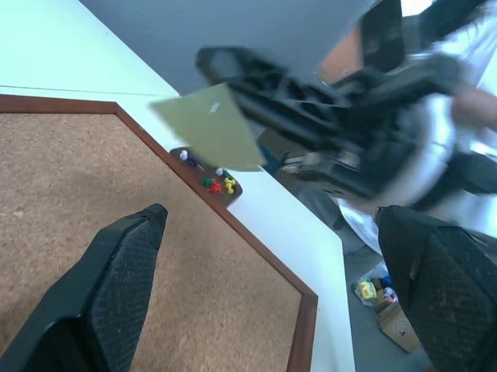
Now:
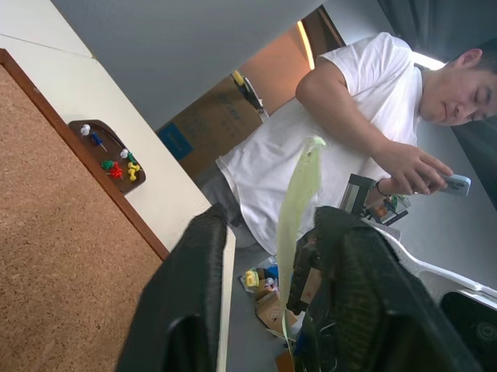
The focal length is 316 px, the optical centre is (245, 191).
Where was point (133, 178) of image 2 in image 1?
[231, 191]
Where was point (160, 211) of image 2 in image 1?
[261, 220]
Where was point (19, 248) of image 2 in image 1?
hidden
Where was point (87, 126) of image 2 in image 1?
[185, 152]
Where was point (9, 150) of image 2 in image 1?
[128, 178]
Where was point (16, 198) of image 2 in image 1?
hidden
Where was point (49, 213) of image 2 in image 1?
[165, 226]
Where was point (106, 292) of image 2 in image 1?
[224, 293]
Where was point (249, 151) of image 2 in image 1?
hidden
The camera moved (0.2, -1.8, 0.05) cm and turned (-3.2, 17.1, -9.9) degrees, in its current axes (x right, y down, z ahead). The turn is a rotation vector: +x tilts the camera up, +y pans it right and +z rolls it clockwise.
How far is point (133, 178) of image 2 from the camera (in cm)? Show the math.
Match in image 1: (231, 191)
Lens distortion: small
Without the rotation = (231, 191) rotated by (3.2, -17.1, 9.9) degrees = (134, 162)
Shift in y = 162 - 178 = -16 px
Pixels from centre = 162 - 191 = -29 px
Depth = (focal length * move down - pixels from centre * move ahead) / shift = (316 * (-1.8) - (-29) * 0.05) / (-16) = (-568.8 - (-1.45)) / (-16) = -567.35 / (-16) = 35.5 cm
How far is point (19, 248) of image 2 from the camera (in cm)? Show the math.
Match in image 1: hidden, so can't triangulate
Depth: about 18.0 cm
